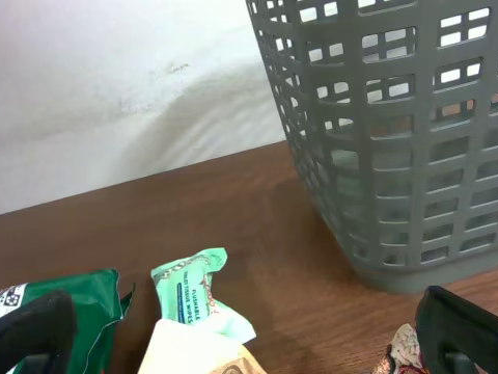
forward gap from the fingertips along the gripper's axis to the mint green wipes packet at [184, 276] ... 16.7 cm.
L/R of the mint green wipes packet at [184, 276] w.r.t. gripper ... Left.
